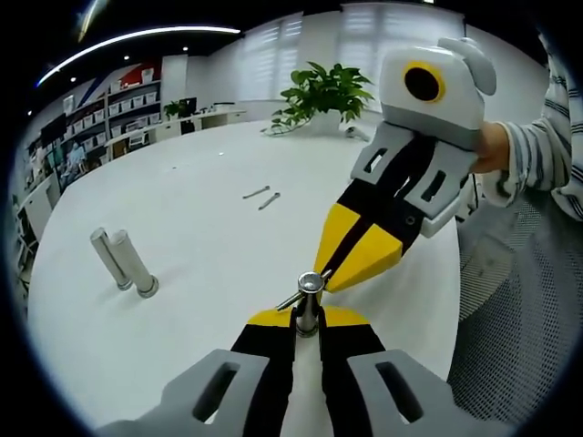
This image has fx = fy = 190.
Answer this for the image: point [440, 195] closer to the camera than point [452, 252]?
Yes.
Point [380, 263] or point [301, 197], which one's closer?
point [380, 263]
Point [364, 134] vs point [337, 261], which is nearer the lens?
point [337, 261]
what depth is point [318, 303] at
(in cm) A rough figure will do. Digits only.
10
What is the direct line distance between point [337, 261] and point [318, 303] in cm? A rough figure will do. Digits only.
3
